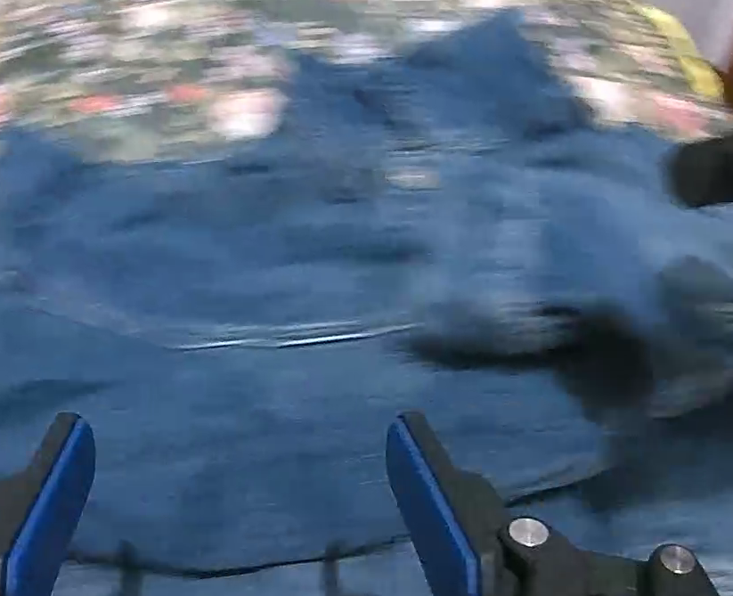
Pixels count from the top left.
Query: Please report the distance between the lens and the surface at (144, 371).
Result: 213 millimeters.
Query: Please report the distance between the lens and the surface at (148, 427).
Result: 203 millimeters.
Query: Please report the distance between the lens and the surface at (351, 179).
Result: 315 millimeters.
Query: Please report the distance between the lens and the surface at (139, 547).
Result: 188 millimeters.
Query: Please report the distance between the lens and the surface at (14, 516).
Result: 69 millimeters.
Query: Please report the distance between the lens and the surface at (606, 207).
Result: 303 millimeters.
